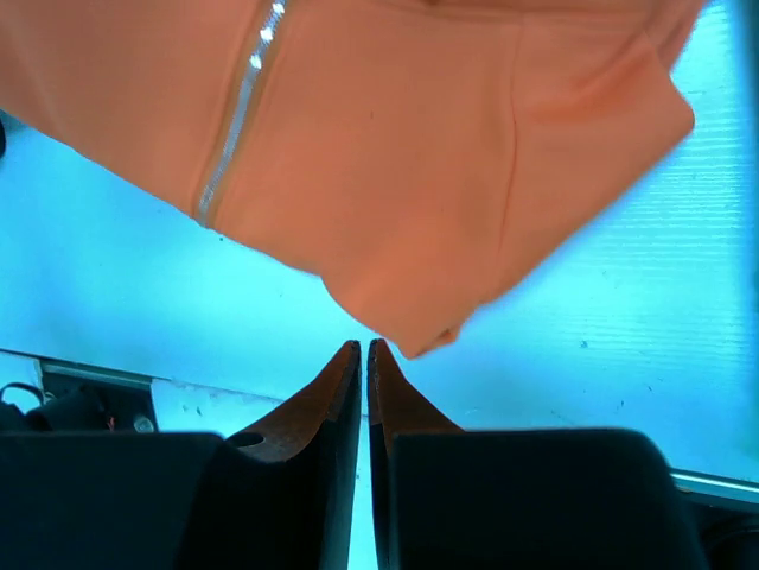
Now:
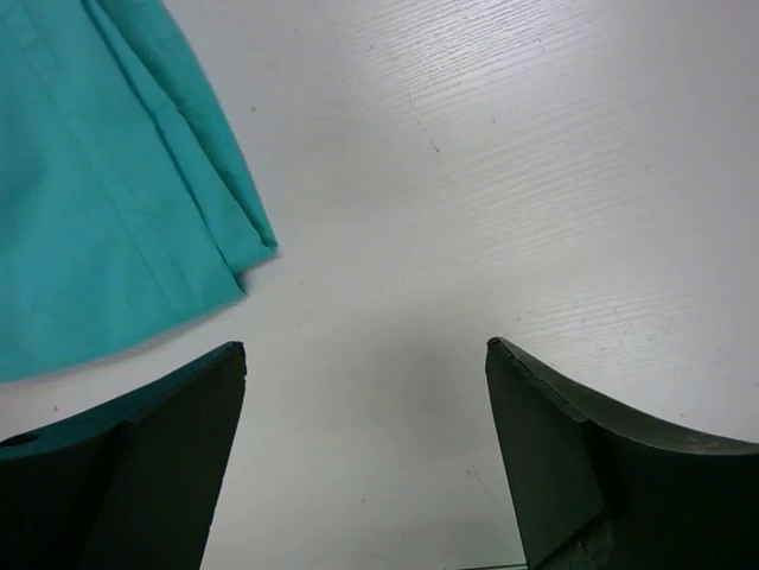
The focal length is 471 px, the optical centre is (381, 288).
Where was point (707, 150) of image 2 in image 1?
out of view
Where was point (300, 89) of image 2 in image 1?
out of view
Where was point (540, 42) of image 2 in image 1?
out of view
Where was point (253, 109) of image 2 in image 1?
out of view
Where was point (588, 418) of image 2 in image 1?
on the gripper
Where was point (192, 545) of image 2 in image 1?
on the gripper
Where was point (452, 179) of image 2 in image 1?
out of view
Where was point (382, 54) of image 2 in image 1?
out of view
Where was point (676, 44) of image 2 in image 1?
out of view
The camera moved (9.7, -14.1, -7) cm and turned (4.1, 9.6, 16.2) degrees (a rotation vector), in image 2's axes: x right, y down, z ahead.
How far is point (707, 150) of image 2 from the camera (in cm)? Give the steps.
Same point in image 1: out of view, so can't triangulate
Depth by eye ~ 25.6 cm
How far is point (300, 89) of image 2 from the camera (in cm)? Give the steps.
Same point in image 1: out of view, so can't triangulate
Depth by eye ~ 29.4 cm
